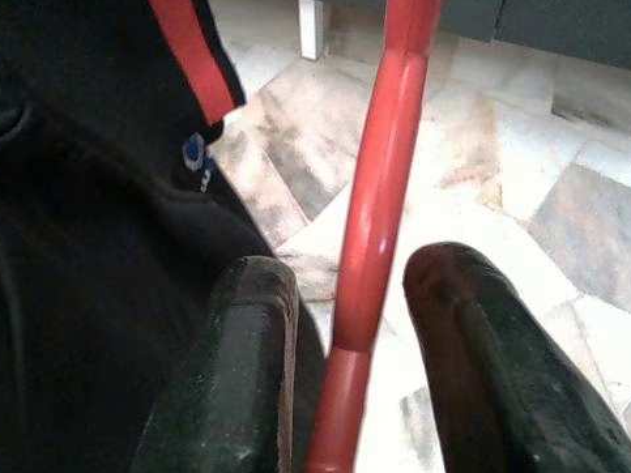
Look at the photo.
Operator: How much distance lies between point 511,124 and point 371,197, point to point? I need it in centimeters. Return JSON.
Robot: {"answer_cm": 104.3}
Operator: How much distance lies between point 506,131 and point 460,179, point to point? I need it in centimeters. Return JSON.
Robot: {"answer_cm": 15.7}
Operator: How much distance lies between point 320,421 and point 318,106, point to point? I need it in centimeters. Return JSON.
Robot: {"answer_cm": 103.8}
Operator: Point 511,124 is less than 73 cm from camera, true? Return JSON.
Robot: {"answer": false}
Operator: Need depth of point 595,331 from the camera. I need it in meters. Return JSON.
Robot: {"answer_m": 0.833}
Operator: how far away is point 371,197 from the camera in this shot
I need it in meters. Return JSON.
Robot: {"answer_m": 0.102}
